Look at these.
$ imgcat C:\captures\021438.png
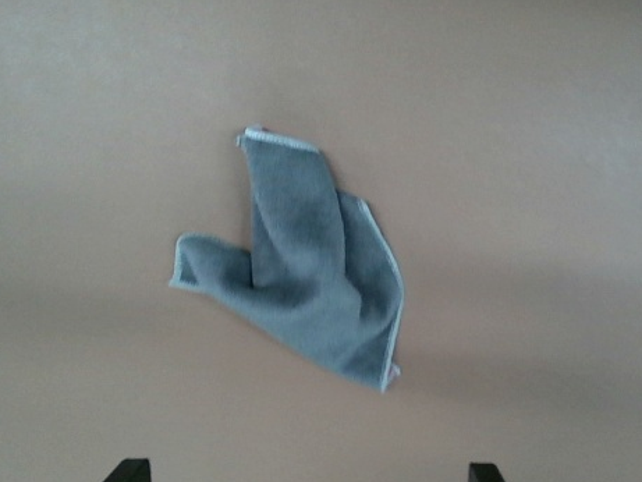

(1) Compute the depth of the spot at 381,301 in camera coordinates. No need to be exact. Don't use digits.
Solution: forty-five centimetres
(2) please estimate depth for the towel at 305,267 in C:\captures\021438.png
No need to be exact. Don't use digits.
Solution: forty-two centimetres
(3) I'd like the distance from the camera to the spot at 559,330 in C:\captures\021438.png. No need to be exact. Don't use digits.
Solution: forty-six centimetres
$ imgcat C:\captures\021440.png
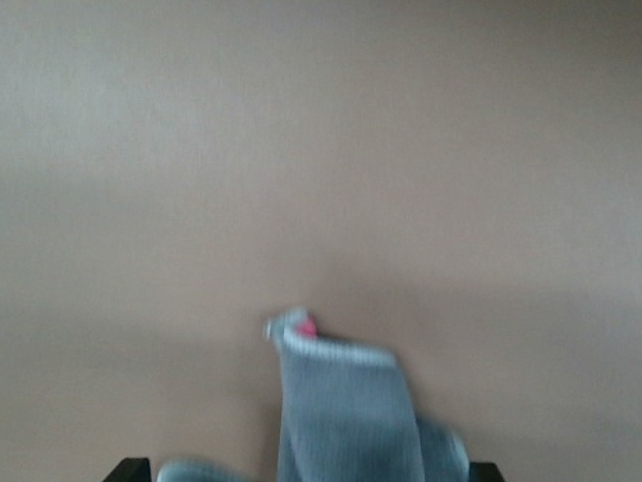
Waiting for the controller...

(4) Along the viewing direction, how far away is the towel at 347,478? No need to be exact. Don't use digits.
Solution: twenty-five centimetres
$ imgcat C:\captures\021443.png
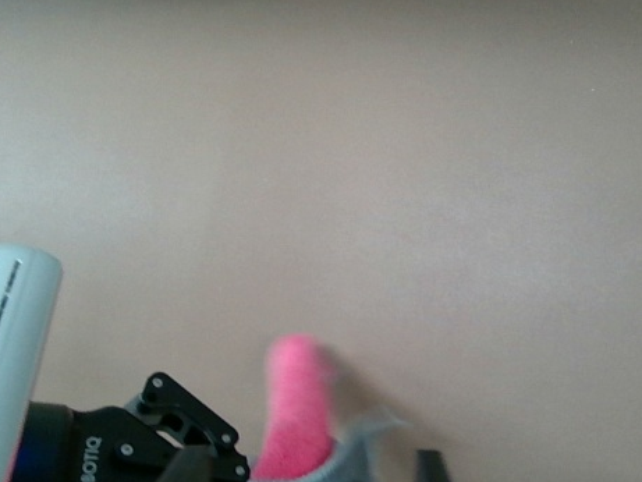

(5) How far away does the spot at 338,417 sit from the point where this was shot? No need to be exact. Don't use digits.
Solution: fifty-two centimetres
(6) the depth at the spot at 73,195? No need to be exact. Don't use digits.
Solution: seventy-four centimetres
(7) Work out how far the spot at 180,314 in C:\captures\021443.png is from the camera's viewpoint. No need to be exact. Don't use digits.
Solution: sixty-three centimetres
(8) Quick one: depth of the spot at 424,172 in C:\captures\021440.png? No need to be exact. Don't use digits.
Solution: twenty-seven centimetres
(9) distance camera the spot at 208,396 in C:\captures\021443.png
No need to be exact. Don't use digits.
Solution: fifty-nine centimetres
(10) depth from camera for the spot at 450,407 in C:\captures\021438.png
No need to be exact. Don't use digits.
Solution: forty-eight centimetres
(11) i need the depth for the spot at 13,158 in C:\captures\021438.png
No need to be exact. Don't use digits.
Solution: forty-six centimetres
